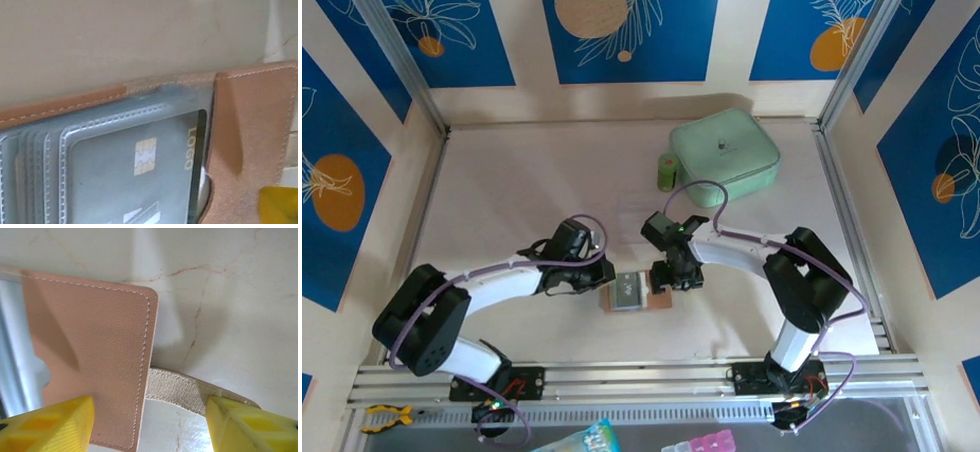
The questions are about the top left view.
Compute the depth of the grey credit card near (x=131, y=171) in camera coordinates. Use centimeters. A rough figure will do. About 12 centimeters.
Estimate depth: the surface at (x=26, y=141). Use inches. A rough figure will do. About 4 inches.
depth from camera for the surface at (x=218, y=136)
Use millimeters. About 163 millimeters.
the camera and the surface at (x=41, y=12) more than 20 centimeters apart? No.
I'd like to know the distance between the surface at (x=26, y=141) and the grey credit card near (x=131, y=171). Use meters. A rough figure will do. About 0.04 meters.
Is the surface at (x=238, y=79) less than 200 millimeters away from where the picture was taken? Yes.
